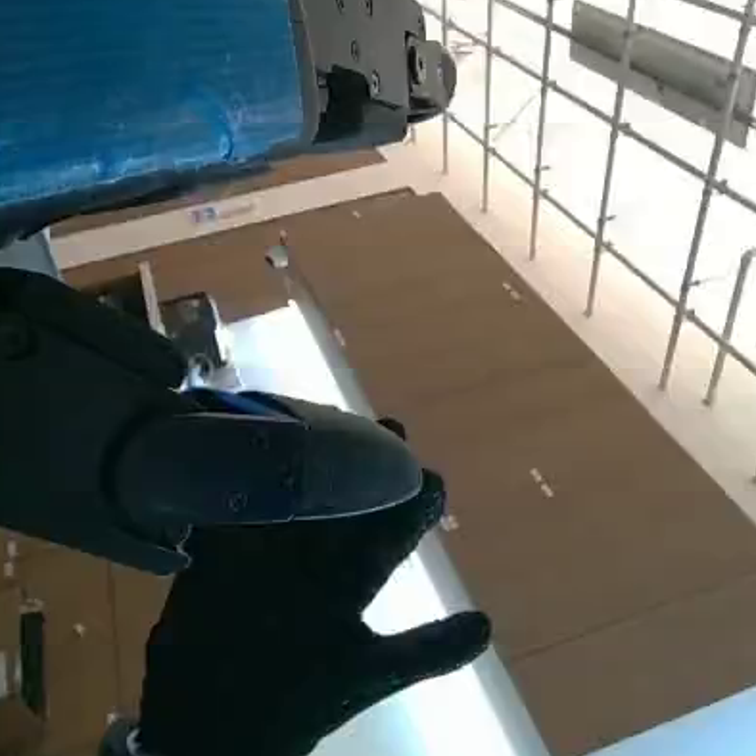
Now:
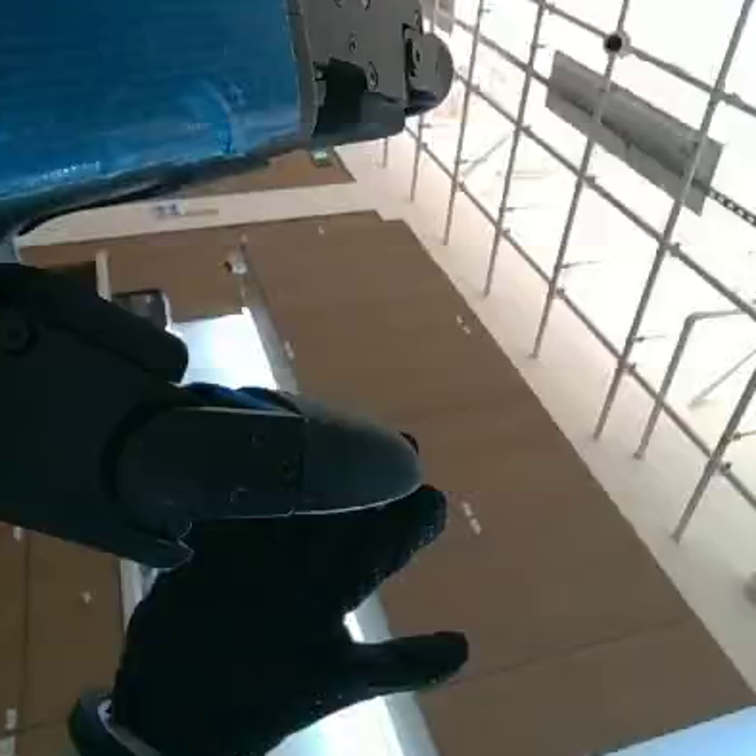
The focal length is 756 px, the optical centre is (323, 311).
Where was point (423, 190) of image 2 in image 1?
[455, 161]
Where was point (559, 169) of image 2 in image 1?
[591, 121]
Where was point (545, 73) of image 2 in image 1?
[566, 25]
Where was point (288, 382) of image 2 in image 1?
[344, 371]
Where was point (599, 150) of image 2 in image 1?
[631, 96]
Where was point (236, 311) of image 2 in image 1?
[283, 305]
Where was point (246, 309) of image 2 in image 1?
[293, 302]
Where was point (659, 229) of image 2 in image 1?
[702, 168]
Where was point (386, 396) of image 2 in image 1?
[442, 371]
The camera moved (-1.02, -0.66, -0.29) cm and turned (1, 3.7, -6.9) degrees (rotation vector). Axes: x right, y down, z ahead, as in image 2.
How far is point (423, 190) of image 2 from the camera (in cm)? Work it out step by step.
In image 1: (455, 161)
Lens distortion: small
With the camera's turn undone = (455, 161) rotated by (-1, -3.7, 6.9) degrees = (421, 190)
Parallax in x = 421 − 423 = -2 px, too small to triangulate
Depth ≈ 470.0 cm
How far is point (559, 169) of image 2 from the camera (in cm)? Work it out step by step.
In image 1: (591, 121)
Lens distortion: small
With the camera's turn undone = (591, 121) rotated by (-1, -3.7, 6.9) degrees = (556, 169)
Parallax in x = 556 − 559 = -3 px, too small to triangulate
Depth ≈ 365.1 cm
